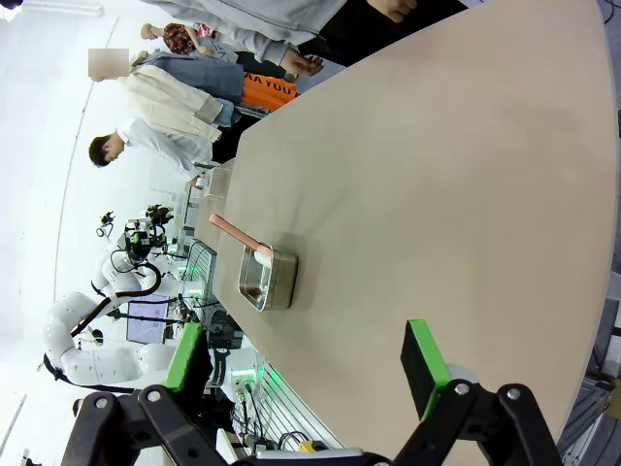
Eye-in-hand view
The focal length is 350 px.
Seen from the camera, the surface at column 58, row 250 lies at a depth of 432.1 cm.
A straight line from the surface at column 559, row 52 to the surface at column 587, row 331 would be 25.3 cm long.
From where the picture was taken, the surface at column 559, row 52 is about 24.1 cm away.
The surface at column 245, row 430 appears at a camera distance of 108.5 cm.
